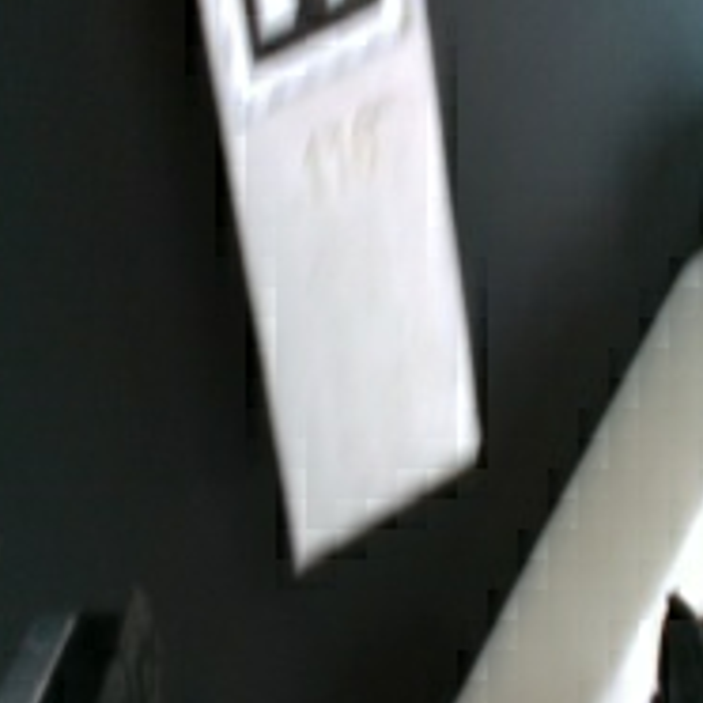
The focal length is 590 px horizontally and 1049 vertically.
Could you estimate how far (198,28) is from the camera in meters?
0.11

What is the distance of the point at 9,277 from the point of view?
0.11 meters

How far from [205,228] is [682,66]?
10.0 cm

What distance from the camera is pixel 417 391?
9.2 cm

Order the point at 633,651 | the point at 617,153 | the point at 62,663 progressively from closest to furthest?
the point at 62,663
the point at 633,651
the point at 617,153

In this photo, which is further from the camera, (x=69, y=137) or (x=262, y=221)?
(x=69, y=137)

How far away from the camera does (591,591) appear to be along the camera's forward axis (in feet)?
0.37

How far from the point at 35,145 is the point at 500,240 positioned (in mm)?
89

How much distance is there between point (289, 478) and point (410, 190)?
0.100 ft

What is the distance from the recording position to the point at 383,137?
3.42 inches

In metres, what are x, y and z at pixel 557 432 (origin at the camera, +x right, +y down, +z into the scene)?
(0.045, 0.010, 0.130)

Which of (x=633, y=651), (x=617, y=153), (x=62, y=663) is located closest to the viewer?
(x=62, y=663)

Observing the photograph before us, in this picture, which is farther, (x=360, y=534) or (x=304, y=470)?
(x=360, y=534)

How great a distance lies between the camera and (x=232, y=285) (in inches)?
4.60

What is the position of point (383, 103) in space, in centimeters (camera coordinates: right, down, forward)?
(0.5, -2.0, 8.6)

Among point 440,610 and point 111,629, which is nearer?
point 111,629

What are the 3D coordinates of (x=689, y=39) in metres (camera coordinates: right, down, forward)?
(0.071, -0.037, 0.124)

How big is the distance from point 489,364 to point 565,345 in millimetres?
17

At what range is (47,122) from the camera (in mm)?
109

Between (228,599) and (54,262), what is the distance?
49 mm

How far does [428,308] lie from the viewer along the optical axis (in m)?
0.09

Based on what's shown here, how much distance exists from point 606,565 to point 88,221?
4.08 inches

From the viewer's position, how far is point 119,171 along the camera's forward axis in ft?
0.37
